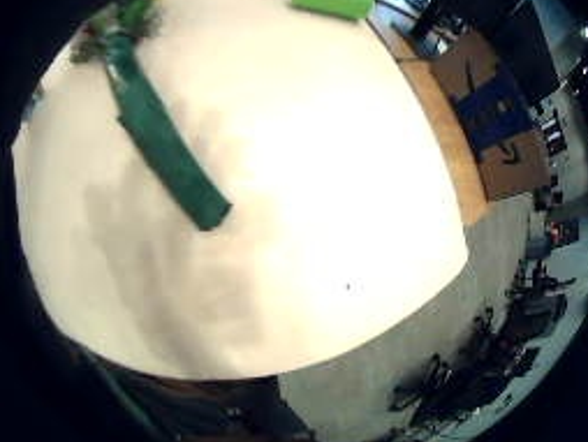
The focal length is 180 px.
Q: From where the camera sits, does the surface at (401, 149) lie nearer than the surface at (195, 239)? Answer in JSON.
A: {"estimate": false}
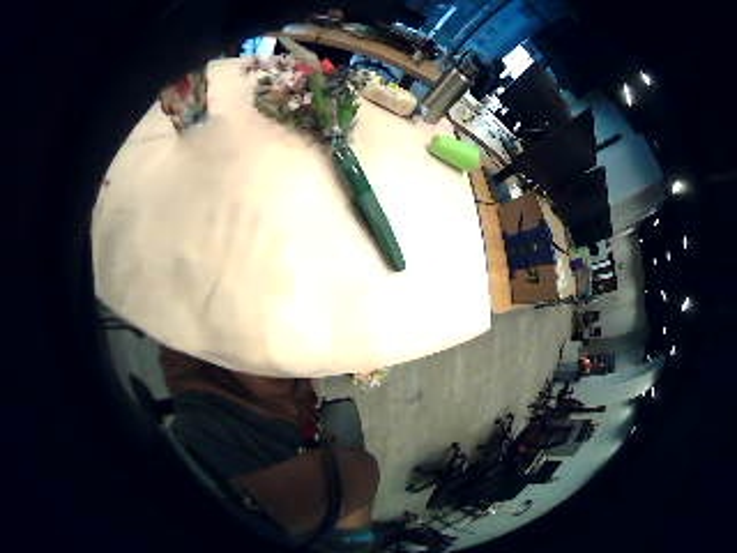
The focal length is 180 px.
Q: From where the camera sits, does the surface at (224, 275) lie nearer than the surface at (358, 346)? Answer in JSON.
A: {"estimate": true}
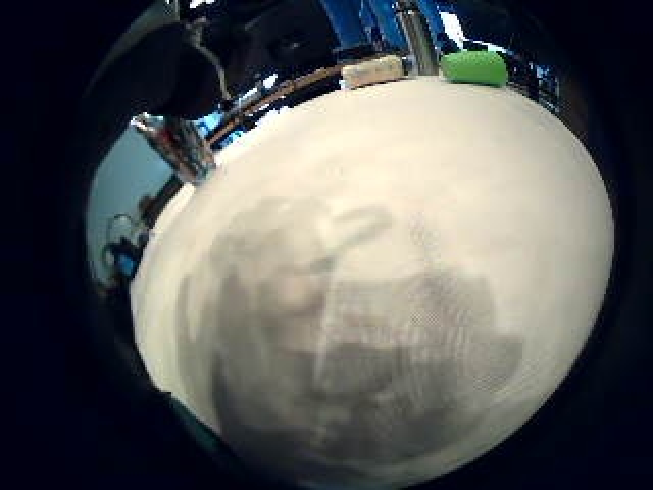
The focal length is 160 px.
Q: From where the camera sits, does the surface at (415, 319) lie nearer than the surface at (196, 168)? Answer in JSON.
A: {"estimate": true}
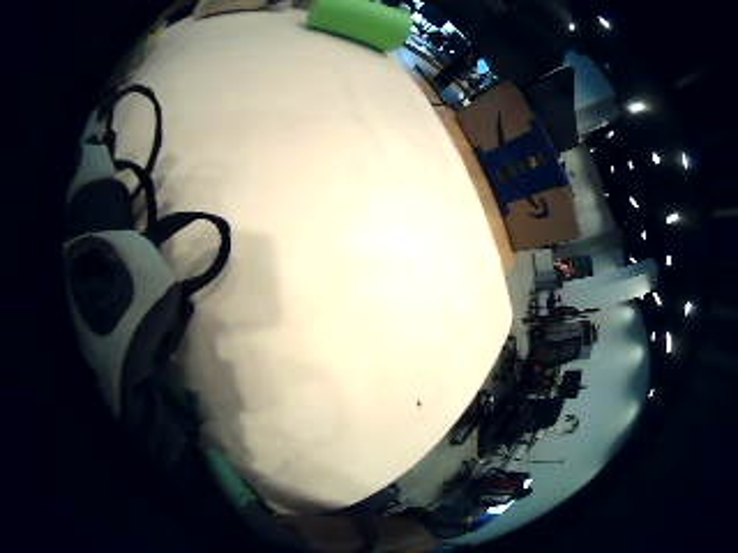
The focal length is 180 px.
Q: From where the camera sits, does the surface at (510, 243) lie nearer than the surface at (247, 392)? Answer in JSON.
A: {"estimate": false}
